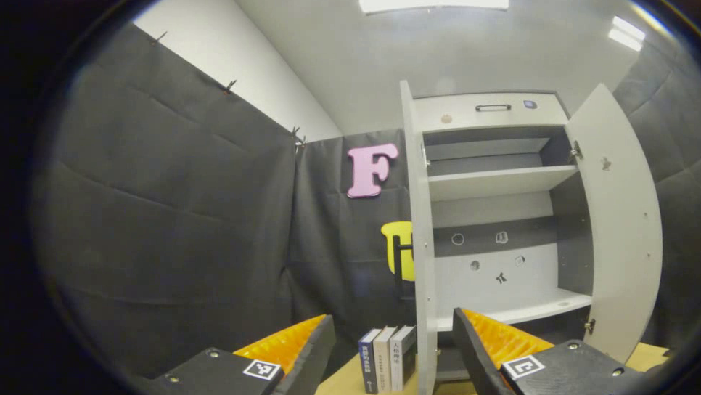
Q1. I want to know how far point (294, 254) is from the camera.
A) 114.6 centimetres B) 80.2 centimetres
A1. A

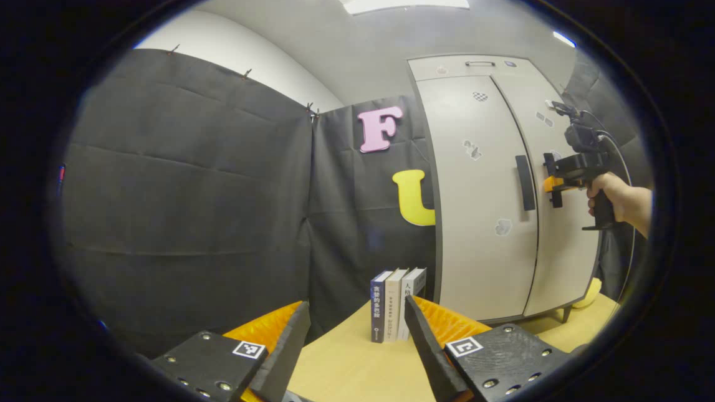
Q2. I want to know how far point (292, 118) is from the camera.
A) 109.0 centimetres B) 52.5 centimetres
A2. A

